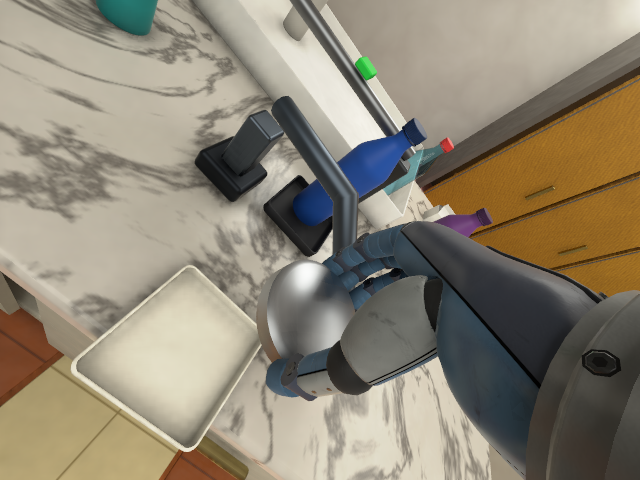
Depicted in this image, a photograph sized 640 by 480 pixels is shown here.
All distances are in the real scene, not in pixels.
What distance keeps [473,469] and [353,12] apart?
120.43 inches

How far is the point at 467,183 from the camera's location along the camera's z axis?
2122 millimetres

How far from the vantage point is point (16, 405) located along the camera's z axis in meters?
0.692

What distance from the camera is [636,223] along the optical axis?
1.836m

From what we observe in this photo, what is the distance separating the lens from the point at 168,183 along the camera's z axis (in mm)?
333

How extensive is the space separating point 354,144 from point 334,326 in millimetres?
684

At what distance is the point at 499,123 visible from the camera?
2100 mm

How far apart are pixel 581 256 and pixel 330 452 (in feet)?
9.104

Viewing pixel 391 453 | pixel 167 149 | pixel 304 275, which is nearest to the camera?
pixel 304 275

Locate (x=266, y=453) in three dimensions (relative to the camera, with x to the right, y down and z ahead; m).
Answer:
(-0.061, 0.242, 0.289)

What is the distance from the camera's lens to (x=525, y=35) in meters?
1.959

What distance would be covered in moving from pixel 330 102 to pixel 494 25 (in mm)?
2225

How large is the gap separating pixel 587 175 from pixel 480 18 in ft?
4.721

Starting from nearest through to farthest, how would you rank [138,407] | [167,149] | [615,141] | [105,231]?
1. [138,407]
2. [105,231]
3. [167,149]
4. [615,141]

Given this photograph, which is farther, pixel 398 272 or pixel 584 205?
pixel 584 205

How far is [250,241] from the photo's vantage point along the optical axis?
1.257ft

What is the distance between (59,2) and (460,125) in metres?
2.824

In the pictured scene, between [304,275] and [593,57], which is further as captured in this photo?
[593,57]

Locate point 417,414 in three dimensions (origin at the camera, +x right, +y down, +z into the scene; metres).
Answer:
(0.186, 0.332, 0.486)

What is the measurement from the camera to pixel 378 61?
7.920 feet

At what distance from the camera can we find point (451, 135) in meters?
2.528

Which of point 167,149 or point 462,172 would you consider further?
point 462,172

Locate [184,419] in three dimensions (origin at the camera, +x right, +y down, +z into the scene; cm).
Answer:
(-13.3, 17.6, 25.0)
